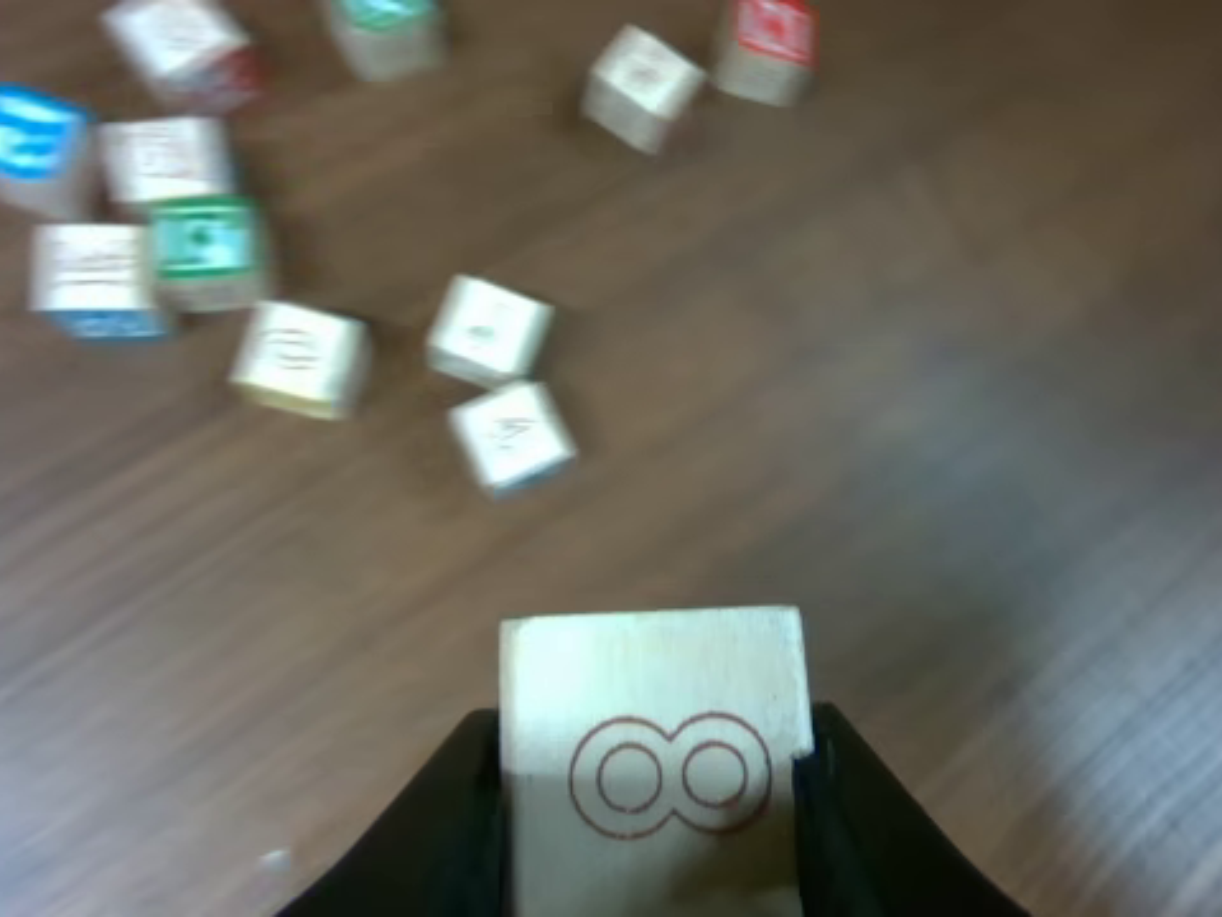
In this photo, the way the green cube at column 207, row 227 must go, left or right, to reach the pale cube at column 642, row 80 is right.
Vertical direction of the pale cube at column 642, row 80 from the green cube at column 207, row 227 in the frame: up
